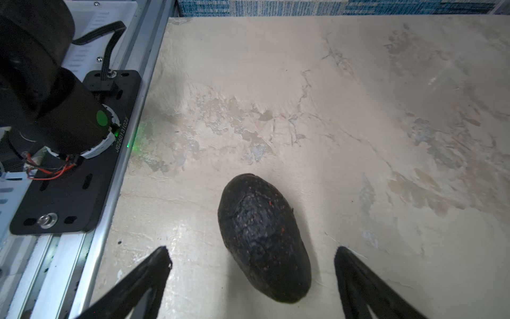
[request] A robot must reject the incorrect claim about distance to the camera. Which does it reject: the rail located at (118,179) is nearer or the avocado located at (259,221) is nearer?
a) the avocado is nearer
b) the rail is nearer
[reply] b
[request] Split the photo with one vertical cut so the rail located at (118,179) and the avocado located at (259,221) land in different parts: is the avocado located at (259,221) in the left or right part?
a) left
b) right
[reply] b
[request] Packing a shelf left to right in the order shown in the photo, does the avocado located at (259,221) go in before or after the rail located at (118,179)?
a) before
b) after
[reply] b
[request] With fake shallow focus locked on the nearest part of the scene, which of the avocado located at (259,221) or the rail located at (118,179) would look crisper?
a) the avocado
b) the rail
[reply] a
